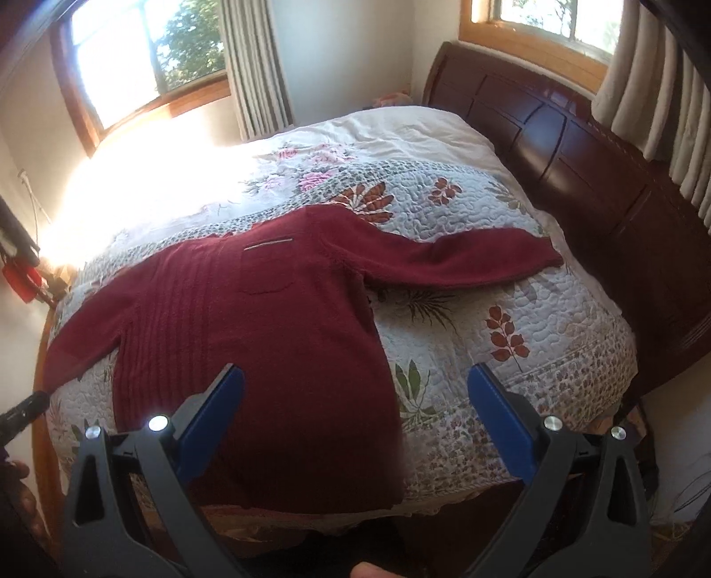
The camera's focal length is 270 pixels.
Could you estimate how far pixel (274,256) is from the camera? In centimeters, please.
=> About 39.8 cm.
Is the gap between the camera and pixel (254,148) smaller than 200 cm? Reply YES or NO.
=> YES.
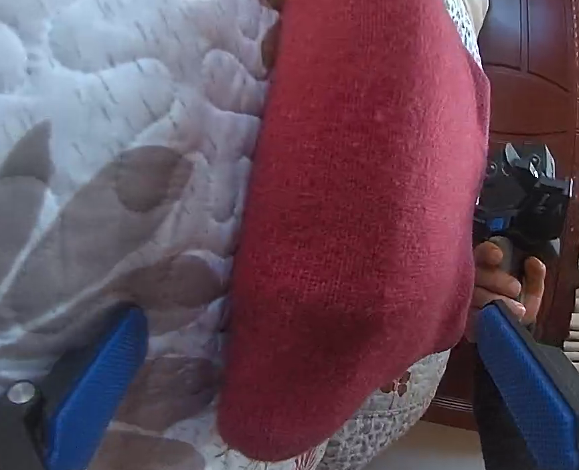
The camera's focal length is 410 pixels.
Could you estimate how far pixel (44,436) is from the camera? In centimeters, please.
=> About 6.3 cm.
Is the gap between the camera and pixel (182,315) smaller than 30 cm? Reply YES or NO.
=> YES.
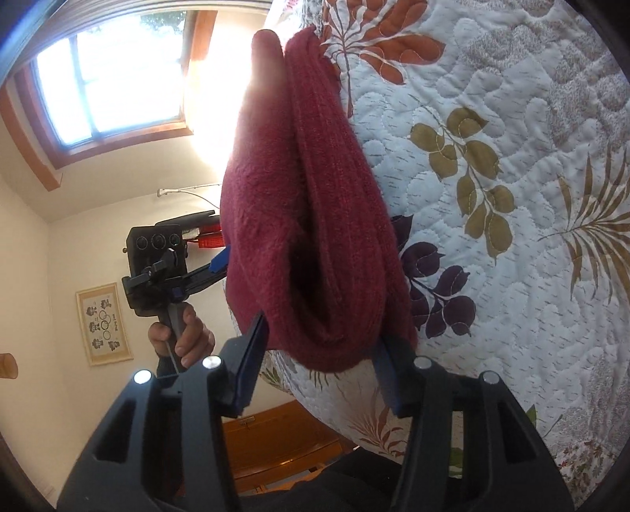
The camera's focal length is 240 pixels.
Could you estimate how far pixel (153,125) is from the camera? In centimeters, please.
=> About 166.5 cm.
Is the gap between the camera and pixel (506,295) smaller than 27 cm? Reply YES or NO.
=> YES.
